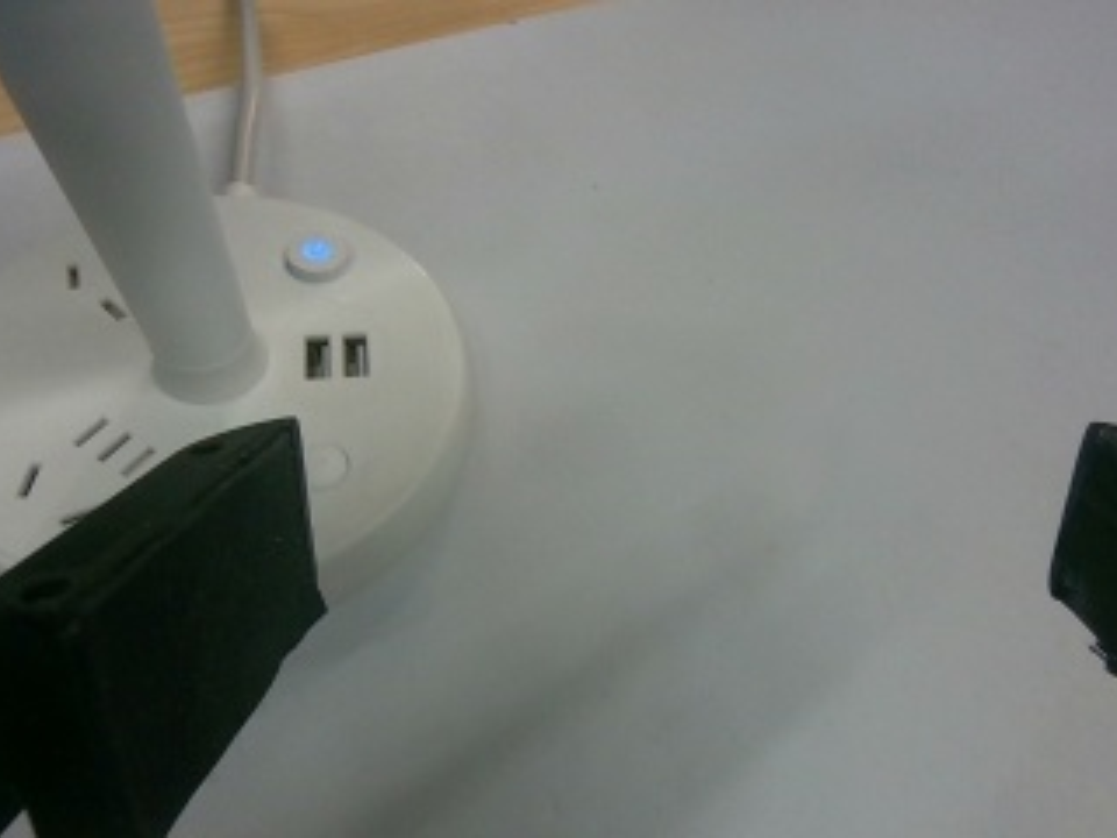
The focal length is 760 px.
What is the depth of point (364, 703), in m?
0.168
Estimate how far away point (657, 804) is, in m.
0.168
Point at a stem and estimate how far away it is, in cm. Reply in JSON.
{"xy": [134, 193], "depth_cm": 12.4}
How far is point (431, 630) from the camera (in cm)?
18.0
